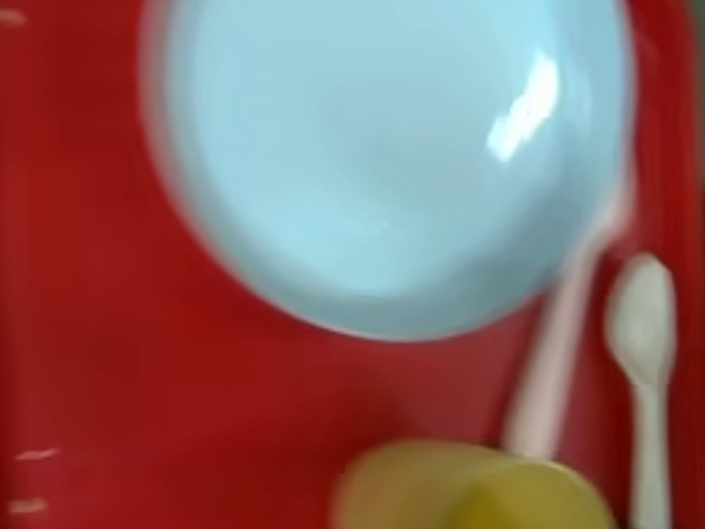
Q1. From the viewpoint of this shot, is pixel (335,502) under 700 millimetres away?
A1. Yes.

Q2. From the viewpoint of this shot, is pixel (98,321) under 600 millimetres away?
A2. Yes.

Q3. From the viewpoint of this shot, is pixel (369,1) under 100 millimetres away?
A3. No.

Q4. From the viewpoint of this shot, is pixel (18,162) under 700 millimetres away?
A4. Yes.

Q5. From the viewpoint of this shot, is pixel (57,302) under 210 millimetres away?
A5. No.

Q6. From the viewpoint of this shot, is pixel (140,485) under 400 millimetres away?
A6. Yes.

